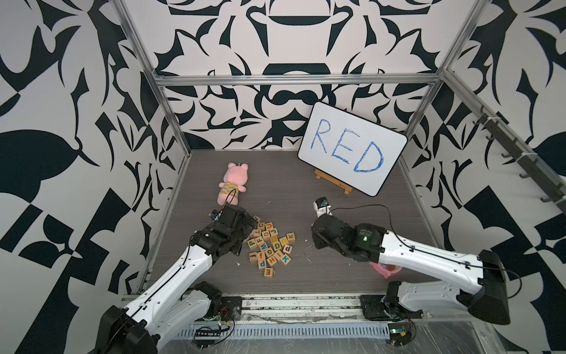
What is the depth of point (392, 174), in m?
0.919
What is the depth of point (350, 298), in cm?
78.7
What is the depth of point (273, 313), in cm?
75.0
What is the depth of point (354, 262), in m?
0.856
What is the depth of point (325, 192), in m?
1.060
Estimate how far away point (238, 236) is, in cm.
68.2
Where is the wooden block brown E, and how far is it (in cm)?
(268, 272), 80.9 cm
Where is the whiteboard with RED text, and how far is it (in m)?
(361, 153), 0.951 m
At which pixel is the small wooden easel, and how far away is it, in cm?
(348, 188), 101.9 cm
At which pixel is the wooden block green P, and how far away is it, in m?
(252, 243), 0.874 m
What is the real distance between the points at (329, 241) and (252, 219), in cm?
28.5
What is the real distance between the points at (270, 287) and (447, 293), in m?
0.532
